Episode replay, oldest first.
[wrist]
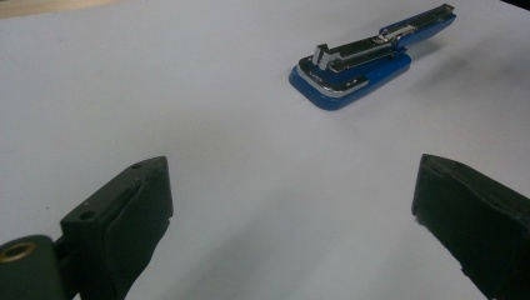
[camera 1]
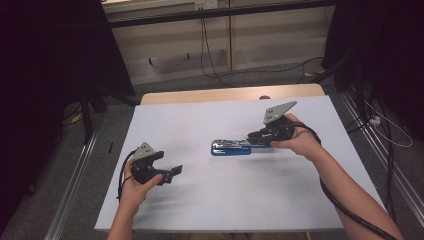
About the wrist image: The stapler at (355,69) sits 0.236 m from the camera.
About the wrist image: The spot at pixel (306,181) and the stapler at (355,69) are 0.121 m apart.
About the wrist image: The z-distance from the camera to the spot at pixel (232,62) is 0.251 m.
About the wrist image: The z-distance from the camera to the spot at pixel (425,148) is 0.211 m.
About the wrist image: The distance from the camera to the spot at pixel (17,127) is 0.176 m.
